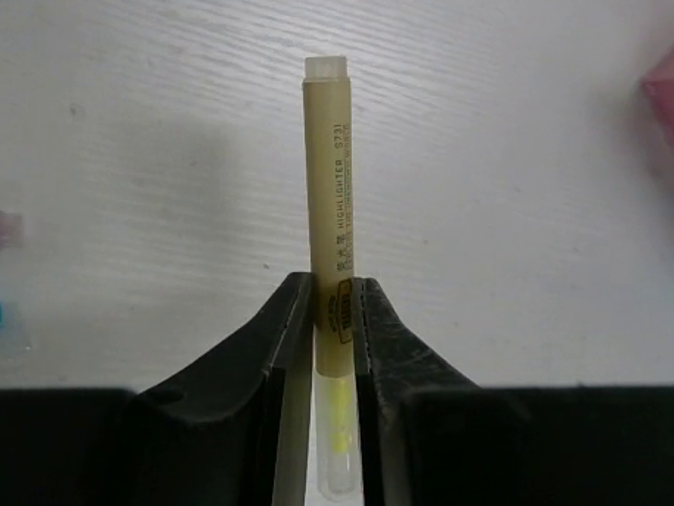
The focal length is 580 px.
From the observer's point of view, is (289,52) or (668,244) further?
(668,244)

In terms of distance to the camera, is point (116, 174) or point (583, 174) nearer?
point (116, 174)

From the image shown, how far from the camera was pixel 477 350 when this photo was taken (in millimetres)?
249

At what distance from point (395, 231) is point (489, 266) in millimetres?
49

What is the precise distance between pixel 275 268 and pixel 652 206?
19.3cm

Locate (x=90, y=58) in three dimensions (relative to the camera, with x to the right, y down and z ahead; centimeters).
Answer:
(-7.6, -6.0, 17.6)

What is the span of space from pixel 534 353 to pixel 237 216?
15.0 centimetres

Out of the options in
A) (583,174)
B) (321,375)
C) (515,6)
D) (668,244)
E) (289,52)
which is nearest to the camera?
(321,375)

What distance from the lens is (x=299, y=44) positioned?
20.0 cm

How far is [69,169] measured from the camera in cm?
17.9

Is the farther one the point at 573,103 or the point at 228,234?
the point at 573,103

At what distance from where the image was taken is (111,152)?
0.598ft

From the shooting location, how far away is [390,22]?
21.1 centimetres

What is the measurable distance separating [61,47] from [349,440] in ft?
0.470

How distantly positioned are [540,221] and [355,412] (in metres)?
0.139

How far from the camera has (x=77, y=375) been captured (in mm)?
189

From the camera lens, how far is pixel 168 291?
0.196 m

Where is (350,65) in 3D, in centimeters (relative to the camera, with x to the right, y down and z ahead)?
(0.5, -6.9, 20.8)

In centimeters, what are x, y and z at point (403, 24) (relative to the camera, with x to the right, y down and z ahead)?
(2.5, -8.7, 21.3)

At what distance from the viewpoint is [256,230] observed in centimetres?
20.4

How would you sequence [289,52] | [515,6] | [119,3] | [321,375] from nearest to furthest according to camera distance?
[321,375], [119,3], [289,52], [515,6]

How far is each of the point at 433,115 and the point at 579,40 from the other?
3.26 inches

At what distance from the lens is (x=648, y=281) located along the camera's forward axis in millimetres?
284
